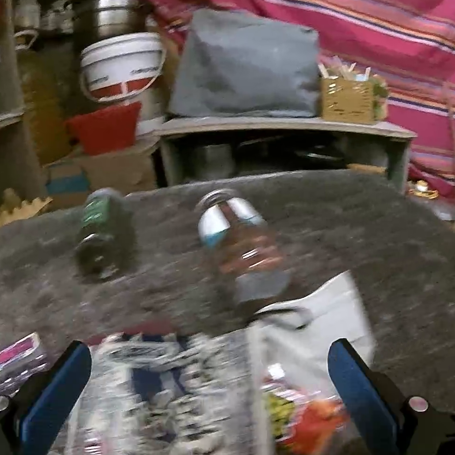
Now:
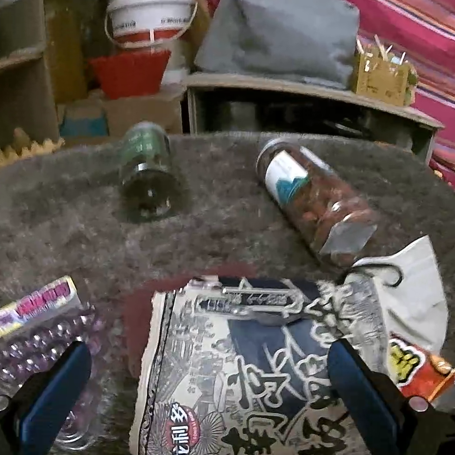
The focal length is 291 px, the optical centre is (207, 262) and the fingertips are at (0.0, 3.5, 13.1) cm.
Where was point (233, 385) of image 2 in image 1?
[127, 418]
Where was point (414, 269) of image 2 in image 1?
[330, 307]
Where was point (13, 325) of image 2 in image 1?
out of view
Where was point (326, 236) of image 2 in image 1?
[235, 287]
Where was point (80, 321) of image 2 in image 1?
[39, 368]
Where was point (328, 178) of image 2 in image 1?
[249, 228]
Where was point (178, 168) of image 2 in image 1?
[133, 229]
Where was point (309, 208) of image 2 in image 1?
[227, 260]
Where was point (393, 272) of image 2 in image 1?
[297, 315]
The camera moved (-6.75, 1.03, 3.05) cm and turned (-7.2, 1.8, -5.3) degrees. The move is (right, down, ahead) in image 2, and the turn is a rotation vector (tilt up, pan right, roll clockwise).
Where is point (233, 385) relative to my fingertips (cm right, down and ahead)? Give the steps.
In image 1: (127, 418)
Lens distortion: too large to triangulate
Depth ~ 12.0 cm
Right of the camera ~ 1.1 cm
Down from the camera ~ 5.4 cm
Offset = (right, down, depth) - fingertips = (1.1, 5.4, 12.0) - (0.0, 3.5, 13.1) = (1.1, 1.9, -1.1) cm
Between the fingers? maybe
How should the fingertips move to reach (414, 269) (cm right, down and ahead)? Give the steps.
In image 1: (330, 307)
Lens distortion: too large to triangulate
Depth ~ 15.9 cm
Right of the camera ~ 13.9 cm
Down from the camera ~ 0.5 cm
Offset = (right, down, depth) - fingertips = (13.9, 0.5, 15.9) - (0.0, 3.5, 13.1) = (13.9, -3.0, 2.8) cm
Between the fingers? no
